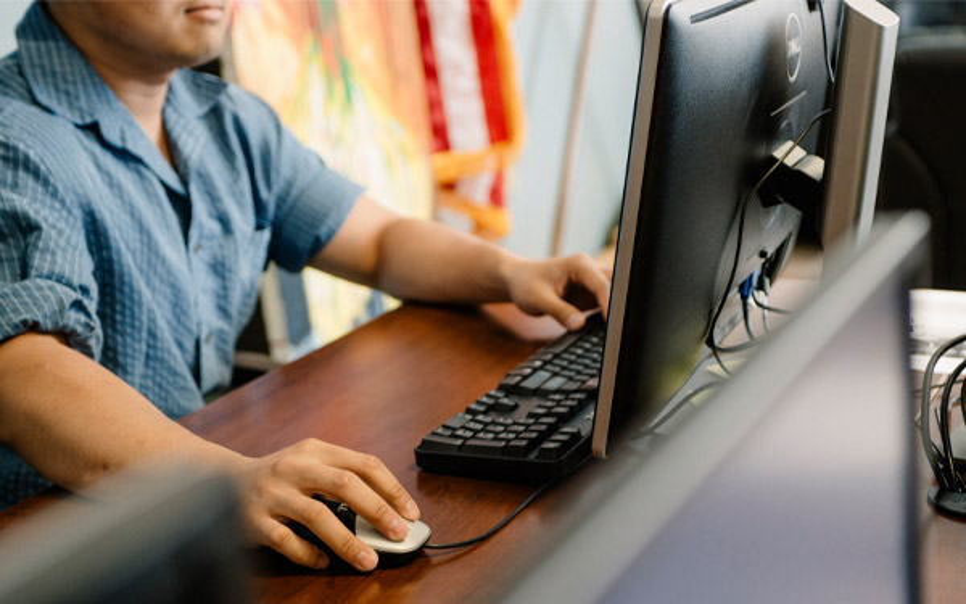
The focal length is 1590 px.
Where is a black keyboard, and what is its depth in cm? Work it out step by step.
Pixel: (527, 416)
Opposite edges: (440, 472), (602, 353)
Apparent size = sqrt((602 - 440)^2 + (472 - 353)^2) = 201 px
Real size ≈ 18.0 cm
Depth = focal length * real size / apparent size = 1590 * 18.0 / 201 = 142.4 cm
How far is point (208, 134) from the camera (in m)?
1.888
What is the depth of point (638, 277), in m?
1.201
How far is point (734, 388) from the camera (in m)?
0.767
